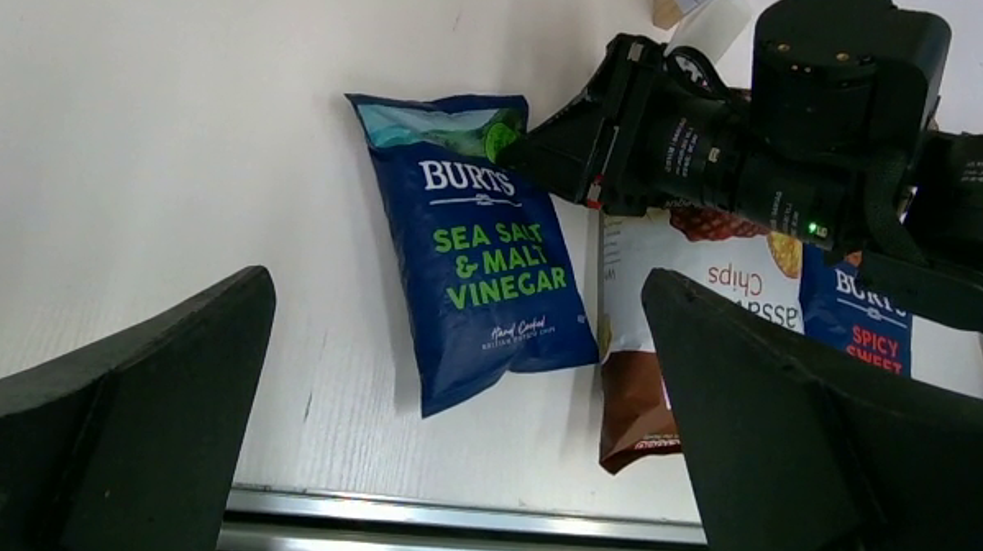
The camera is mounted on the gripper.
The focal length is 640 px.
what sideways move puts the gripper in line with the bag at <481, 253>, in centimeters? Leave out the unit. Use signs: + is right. 0.7
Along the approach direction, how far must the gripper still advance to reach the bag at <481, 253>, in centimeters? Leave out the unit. 13.7
